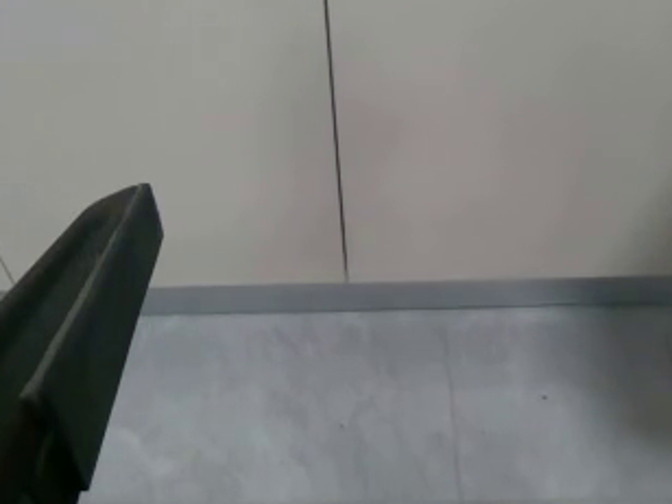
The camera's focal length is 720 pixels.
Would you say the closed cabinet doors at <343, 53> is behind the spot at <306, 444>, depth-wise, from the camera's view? no
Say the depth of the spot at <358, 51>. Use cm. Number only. 67.0
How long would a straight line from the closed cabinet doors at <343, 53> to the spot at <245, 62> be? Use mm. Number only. 94
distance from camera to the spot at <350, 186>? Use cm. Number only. 79.2
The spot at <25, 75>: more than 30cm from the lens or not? yes
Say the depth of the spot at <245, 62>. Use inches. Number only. 26.8
